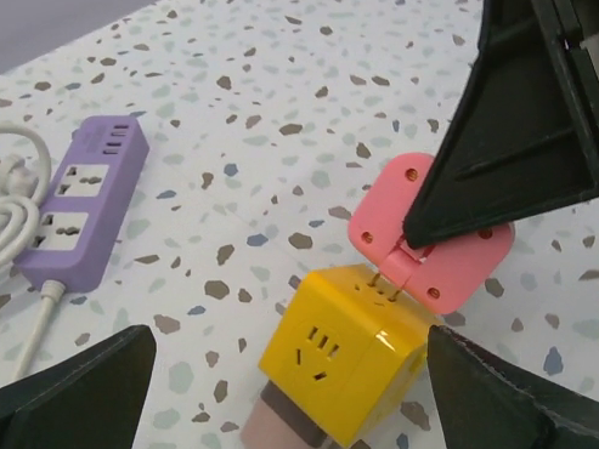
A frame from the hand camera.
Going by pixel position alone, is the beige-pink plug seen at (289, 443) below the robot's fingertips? yes
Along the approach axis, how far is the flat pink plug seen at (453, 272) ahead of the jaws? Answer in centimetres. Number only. 5.0
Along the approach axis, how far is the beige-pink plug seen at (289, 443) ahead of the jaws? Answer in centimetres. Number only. 0.7
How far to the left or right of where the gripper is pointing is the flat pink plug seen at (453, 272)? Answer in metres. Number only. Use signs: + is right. +0.068
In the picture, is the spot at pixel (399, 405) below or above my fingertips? below
